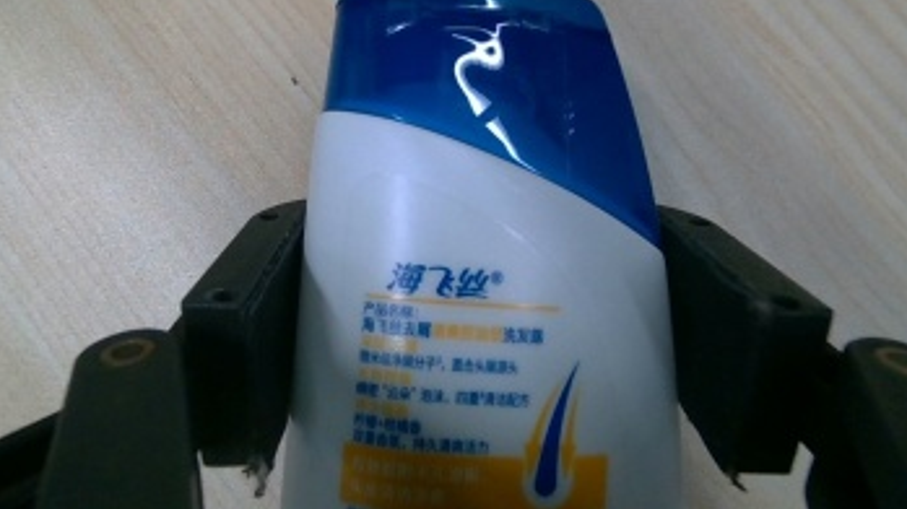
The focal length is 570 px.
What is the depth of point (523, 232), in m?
0.067
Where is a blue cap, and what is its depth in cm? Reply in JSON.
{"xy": [476, 58], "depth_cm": 7.1}
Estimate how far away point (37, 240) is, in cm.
11.0
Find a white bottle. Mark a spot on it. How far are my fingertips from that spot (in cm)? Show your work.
Where the fingertips would meet: at (464, 232), depth: about 11.2 cm
White bottle: at (484, 401), depth: about 6.3 cm
Ahead = object depth - fingertip depth = 6.3 - 11.2 = -4.9 cm
Right of the fingertips: about -0.2 cm
Down from the fingertips: about 1.6 cm
Distance = sqrt(ahead^2 + right^2 + down^2) = sqrt((-4.9)^2 + (-0.2)^2 + 1.6^2) = 5.2 cm
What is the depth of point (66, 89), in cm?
11.4
